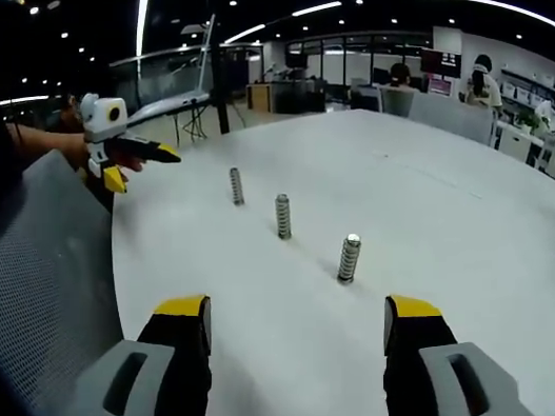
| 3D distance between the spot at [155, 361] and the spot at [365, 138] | 72 cm |
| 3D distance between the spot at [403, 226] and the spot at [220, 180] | 34 cm |
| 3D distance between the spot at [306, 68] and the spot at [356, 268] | 616 cm |
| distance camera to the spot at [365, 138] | 64 cm |
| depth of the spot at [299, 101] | 479 cm |
